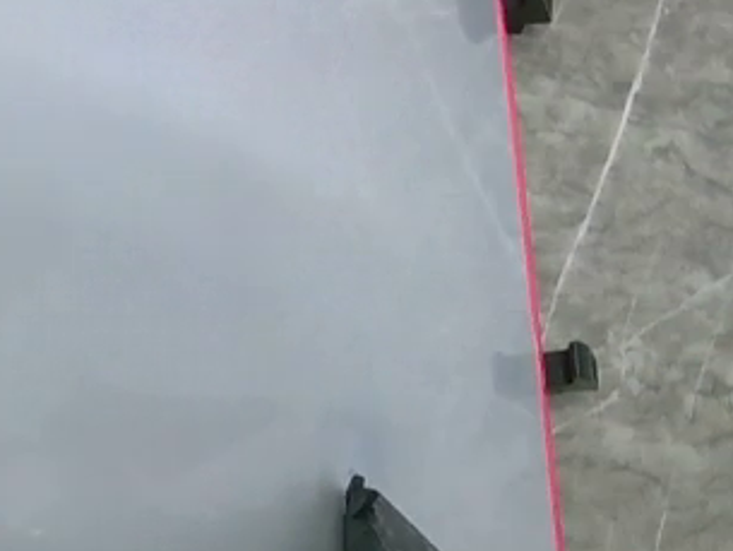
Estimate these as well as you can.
Prompt: Measure the point at (433,92) to the board seen at (191,174), straight line. (in centimetres)
Response: approx 12.2 centimetres

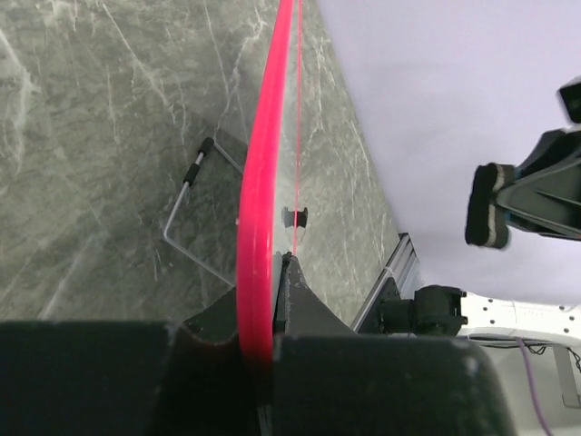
Prompt: Measure the eraser seen at (486,206) to the point at (446,130), straight line. (in centimetres)
Response: approx 54.8 centimetres

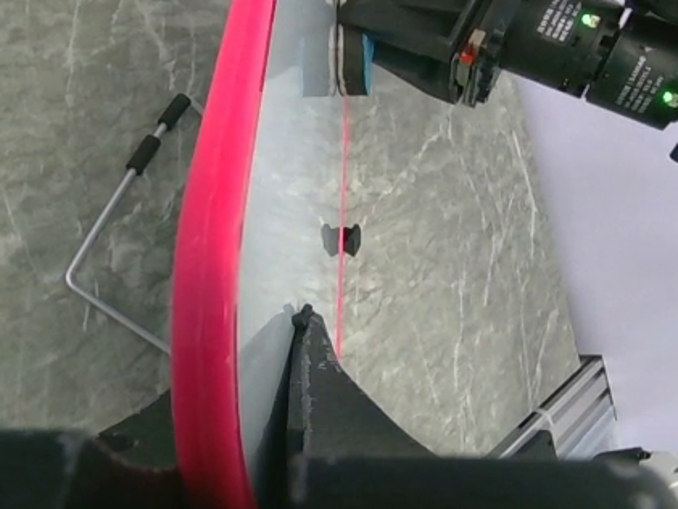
Prompt: Measure the point at (395,314) to the point at (591,137), straight line. (in centimetres)
Response: approx 41.1 centimetres

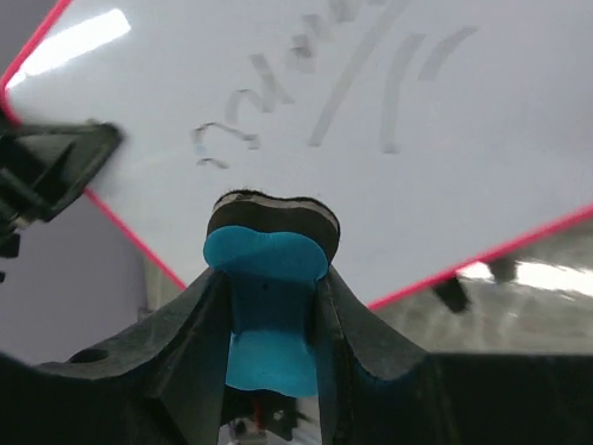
Prompt: Measure the board seen at (471,156) to the point at (61,280), straight line. (in centimetres)
Response: approx 66.6 centimetres

